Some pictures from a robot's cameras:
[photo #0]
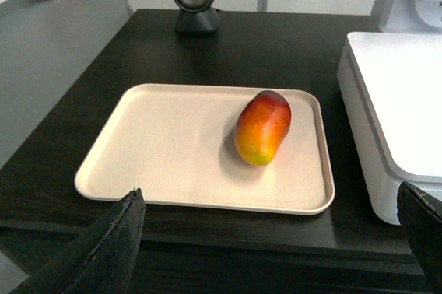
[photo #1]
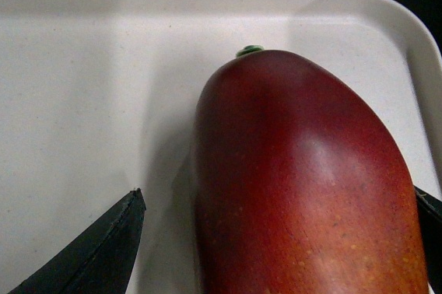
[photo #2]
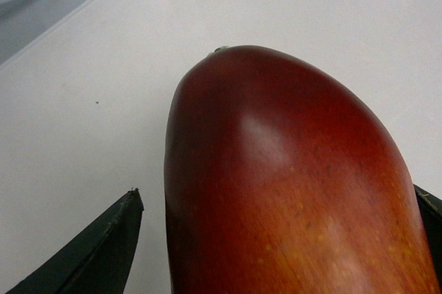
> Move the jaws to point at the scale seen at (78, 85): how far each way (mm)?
left: 84, up: 11
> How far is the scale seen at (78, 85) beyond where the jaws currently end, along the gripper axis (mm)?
60
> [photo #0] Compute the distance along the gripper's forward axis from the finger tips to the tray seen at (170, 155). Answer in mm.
256
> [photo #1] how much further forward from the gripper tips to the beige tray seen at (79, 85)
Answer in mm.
45
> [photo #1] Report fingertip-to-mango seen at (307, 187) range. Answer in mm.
33
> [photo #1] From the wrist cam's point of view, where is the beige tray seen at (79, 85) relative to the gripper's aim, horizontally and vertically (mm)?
left: 75, up: 18
